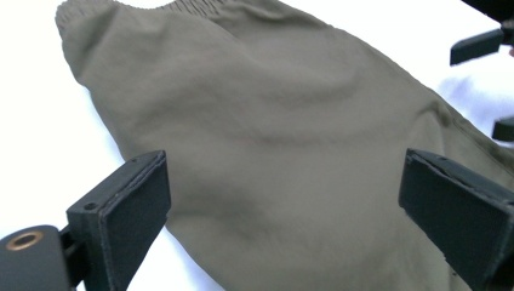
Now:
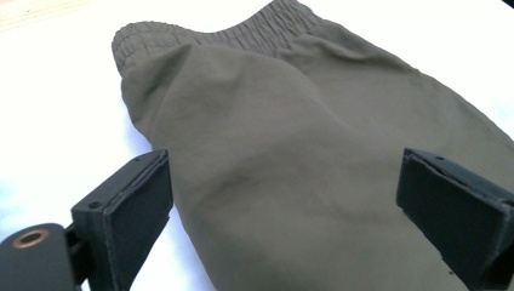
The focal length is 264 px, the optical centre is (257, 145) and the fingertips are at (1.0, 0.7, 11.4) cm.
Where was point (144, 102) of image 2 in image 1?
[83, 58]
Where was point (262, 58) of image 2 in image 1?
[184, 15]
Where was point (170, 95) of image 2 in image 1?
[103, 46]
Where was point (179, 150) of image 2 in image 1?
[113, 89]
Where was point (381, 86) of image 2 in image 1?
[299, 40]
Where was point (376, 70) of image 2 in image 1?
[295, 28]
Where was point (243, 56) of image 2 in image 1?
[166, 13]
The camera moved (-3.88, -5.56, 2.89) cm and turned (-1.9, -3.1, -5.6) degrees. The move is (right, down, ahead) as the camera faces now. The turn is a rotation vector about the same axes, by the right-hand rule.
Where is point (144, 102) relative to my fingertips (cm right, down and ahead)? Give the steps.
In image 1: (83, 58)
Lens distortion: small
Without the rotation = (83, 58) rotated by (1.9, 3.1, 5.6) degrees = (110, 36)
Parallax in y = 36 - 102 = -66 px
Pixels from centre = 36 - 145 = -109 px
Depth = (focal length * move down - pixels from centre * move ahead) / parallax = (264 * (-5.56) - (-109) * 2.89) / (-66) = (-1467.84 - (-315.01)) / (-66) = -1152.83 / (-66) = 17.5 cm
Right of the camera = (x - centre x) * depth / focal length = (144 - 257) * 17.5 / 264 = -7.5 cm
Down from the camera = (y - centre y) * depth / focal length = (102 - 145) * 17.5 / 264 = -2.9 cm
From the fingertips = (right, down, depth) - fingertips = (-7.5, -2.9, 17.5) - (1.0, 0.7, 11.4) = (-8.5, -3.6, 6.1) cm
Would closing now pinch that exact spot? no
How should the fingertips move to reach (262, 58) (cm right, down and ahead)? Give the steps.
In image 1: (184, 15)
Lens distortion: small
Without the rotation = (184, 15) rotated by (1.9, 3.1, 5.6) degrees = (211, 0)
Parallax in y = 0 - 58 = -58 px
Pixels from centre = 0 - 145 = -145 px
Depth = (focal length * move down - pixels from centre * move ahead) / parallax = (264 * (-5.56) - (-145) * 2.89) / (-58) = (-1467.84 - (-419.05)) / (-58) = -1048.79 / (-58) = 18.1 cm
Right of the camera = (x - centre x) * depth / focal length = (262 - 257) * 18.1 / 264 = 0.3 cm
Down from the camera = (y - centre y) * depth / focal length = (58 - 145) * 18.1 / 264 = -6.0 cm
From the fingertips = (right, down, depth) - fingertips = (0.3, -6.0, 18.1) - (1.0, 0.7, 11.4) = (-0.7, -6.7, 6.7) cm
Would closing now pinch that exact spot? no
